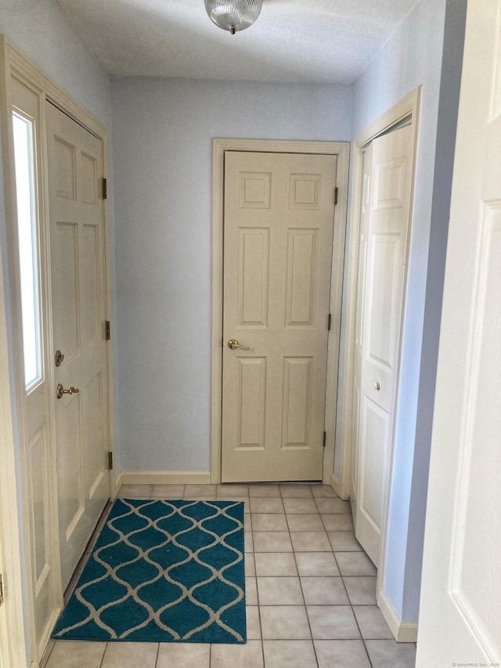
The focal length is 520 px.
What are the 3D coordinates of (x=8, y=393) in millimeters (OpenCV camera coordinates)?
(-741, 182, 1599)

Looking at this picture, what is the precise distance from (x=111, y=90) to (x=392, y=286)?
78.2 inches

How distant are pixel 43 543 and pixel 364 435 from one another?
158 cm

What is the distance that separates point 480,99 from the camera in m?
0.74

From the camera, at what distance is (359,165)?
297 centimetres

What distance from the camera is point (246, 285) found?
10.6ft

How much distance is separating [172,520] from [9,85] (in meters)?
2.30

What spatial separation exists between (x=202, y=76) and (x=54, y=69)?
3.67 ft

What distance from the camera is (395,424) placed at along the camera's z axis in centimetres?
218

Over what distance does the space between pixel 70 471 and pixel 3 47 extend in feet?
5.53

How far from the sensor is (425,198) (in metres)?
1.92

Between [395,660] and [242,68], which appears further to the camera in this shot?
[242,68]

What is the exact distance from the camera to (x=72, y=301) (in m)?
2.36

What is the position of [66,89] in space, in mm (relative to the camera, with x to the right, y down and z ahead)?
(-782, -1041, 2227)

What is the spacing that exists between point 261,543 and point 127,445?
3.63ft

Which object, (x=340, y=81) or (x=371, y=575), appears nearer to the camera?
(x=371, y=575)

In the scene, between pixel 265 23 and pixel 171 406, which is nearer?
pixel 265 23

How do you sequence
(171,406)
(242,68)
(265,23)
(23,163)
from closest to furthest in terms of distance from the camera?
(23,163), (265,23), (242,68), (171,406)

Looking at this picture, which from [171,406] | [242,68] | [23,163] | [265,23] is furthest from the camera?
[171,406]

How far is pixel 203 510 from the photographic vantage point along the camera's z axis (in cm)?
310

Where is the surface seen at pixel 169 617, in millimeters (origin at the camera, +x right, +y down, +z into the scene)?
(-343, 1198, 2209)

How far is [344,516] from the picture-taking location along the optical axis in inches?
121

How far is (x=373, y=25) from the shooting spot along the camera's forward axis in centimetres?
225
